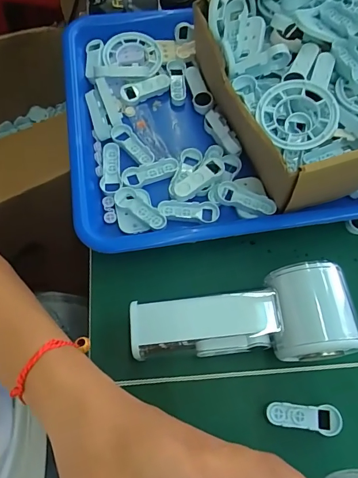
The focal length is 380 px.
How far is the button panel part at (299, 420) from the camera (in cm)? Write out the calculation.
Edges: (266, 407), (343, 424)
Actual size ≈ 5.4 cm
Apparent size = √((343 - 266)² + (424 - 407)²) = 79 px
Distance from the camera = focal length · actual size / apparent size = 380 · 5.4 / 79 = 26.0 cm
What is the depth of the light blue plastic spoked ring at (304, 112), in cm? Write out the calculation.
Edges: (255, 115), (339, 115)
Actual size ≈ 6.1 cm
Apparent size = 339 - 255 = 84 px
Distance from the camera = focal length · actual size / apparent size = 380 · 6.1 / 84 = 27.6 cm
